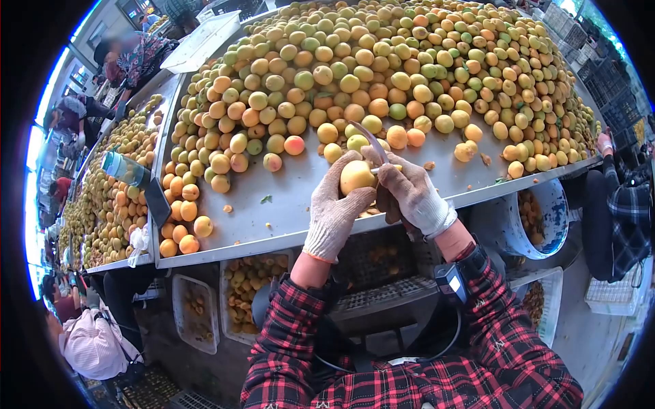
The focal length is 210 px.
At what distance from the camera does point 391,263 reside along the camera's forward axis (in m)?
0.775

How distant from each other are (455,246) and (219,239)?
20.22 inches

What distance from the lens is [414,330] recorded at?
0.689 meters

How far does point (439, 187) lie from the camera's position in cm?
44.6

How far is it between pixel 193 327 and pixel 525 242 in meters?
1.551

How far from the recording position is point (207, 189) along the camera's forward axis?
0.494 m

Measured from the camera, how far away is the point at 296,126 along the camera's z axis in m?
0.459

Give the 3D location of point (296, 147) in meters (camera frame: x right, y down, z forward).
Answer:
(-0.112, -0.139, 0.451)

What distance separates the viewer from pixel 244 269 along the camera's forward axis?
76.3cm

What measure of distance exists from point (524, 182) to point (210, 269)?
1222mm

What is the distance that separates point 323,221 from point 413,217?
118mm

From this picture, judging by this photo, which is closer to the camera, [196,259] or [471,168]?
[196,259]

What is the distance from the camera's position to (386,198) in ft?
0.971

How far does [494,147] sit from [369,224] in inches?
16.86

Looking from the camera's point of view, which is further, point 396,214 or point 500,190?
point 500,190

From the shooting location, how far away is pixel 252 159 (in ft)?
1.624

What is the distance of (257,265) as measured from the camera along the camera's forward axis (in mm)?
775

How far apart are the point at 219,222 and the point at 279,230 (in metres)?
0.184

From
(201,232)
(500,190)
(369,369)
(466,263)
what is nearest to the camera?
(466,263)

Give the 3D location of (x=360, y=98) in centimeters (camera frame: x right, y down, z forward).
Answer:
(3.5, -26.9, 46.2)

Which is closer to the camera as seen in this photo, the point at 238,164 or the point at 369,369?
the point at 369,369

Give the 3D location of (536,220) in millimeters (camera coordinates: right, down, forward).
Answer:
(738, 45, 564)

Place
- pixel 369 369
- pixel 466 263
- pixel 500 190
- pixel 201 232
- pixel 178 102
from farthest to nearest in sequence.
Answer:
pixel 178 102 > pixel 201 232 > pixel 500 190 > pixel 369 369 > pixel 466 263
